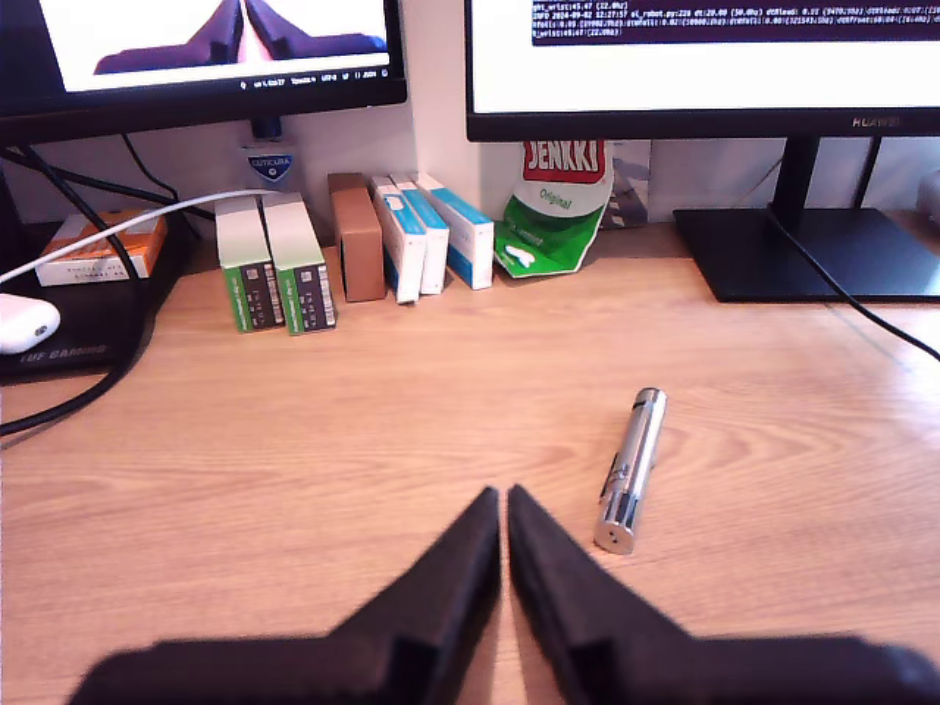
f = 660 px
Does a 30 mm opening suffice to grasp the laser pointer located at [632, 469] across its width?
yes
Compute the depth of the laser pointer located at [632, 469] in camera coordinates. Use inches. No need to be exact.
12 in
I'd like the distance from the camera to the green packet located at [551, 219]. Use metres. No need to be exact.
0.58 m
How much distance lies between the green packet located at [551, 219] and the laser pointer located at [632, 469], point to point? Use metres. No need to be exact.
0.33 m
